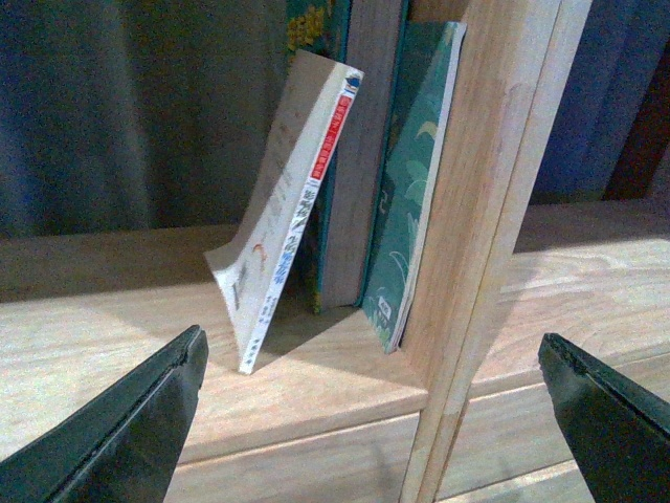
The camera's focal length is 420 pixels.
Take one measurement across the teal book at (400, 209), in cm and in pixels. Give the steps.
Real size ≈ 21.9 cm
Edge pixels: (377, 332), (436, 23)
Size in pixels = √((436 − 377)² + (332 − 23)²) = 315 px
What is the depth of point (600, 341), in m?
0.357
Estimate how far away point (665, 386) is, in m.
0.393
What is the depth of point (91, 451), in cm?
6.2
